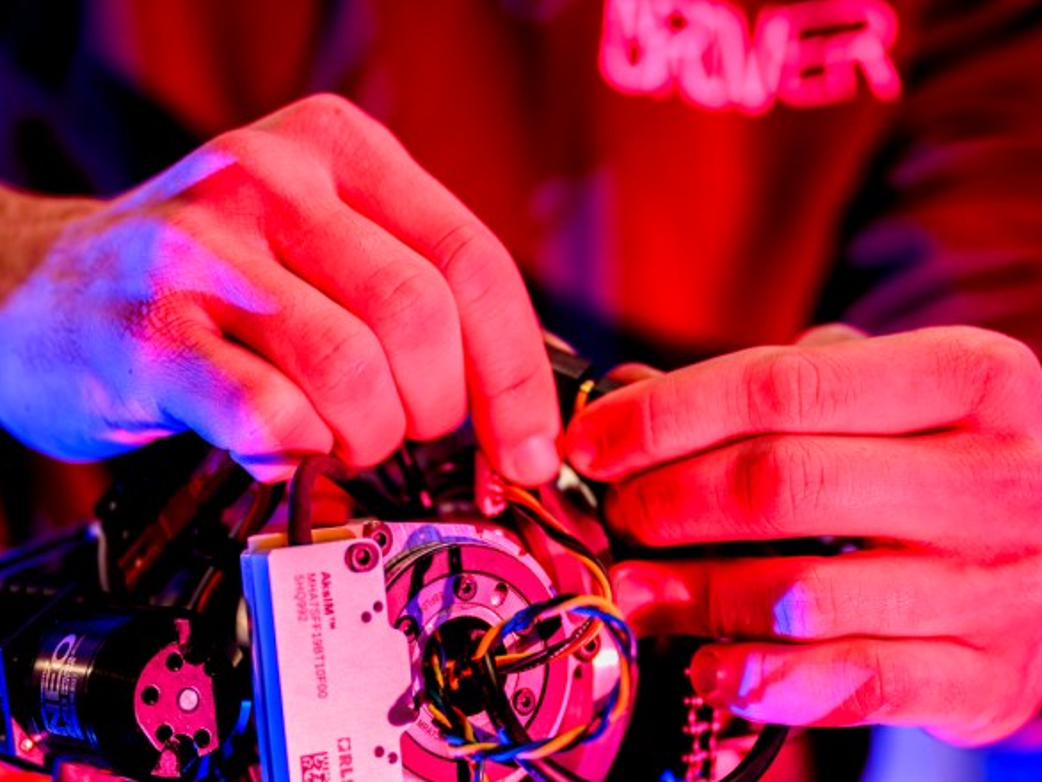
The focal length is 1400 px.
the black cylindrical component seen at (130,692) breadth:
30 millimetres
